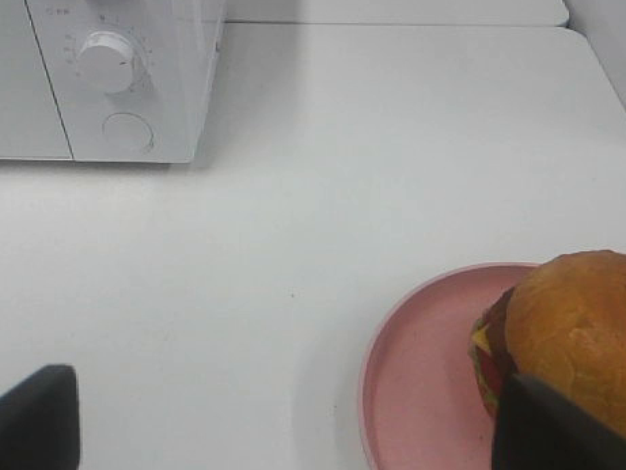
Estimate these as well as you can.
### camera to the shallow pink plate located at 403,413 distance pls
From the lens, the shallow pink plate located at 403,413 is about 36.9 cm away.

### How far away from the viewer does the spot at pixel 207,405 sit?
From the lens, the spot at pixel 207,405 is about 38.3 cm away.

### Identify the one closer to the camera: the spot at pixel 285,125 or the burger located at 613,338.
Comparing the spot at pixel 285,125 and the burger located at 613,338, the smaller distance from the camera belongs to the burger located at 613,338.

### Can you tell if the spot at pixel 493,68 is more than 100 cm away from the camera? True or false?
false

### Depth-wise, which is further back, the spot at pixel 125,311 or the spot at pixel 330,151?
Comparing the spot at pixel 125,311 with the spot at pixel 330,151, the object at greater depth is the spot at pixel 330,151.

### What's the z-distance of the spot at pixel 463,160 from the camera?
The depth of the spot at pixel 463,160 is 53.9 cm.

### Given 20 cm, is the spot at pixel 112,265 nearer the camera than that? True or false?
false

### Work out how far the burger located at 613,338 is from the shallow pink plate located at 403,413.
distance from the burger located at 613,338 to the shallow pink plate located at 403,413 is roughly 11.6 cm

